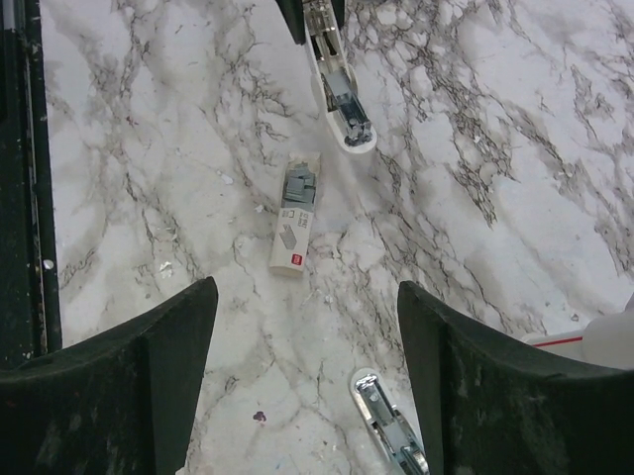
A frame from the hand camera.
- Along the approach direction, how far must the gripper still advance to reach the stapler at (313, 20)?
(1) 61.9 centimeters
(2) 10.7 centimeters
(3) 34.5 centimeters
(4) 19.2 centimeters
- 4
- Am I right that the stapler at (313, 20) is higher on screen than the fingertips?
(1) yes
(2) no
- 1
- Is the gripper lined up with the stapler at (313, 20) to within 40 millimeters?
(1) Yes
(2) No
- 1
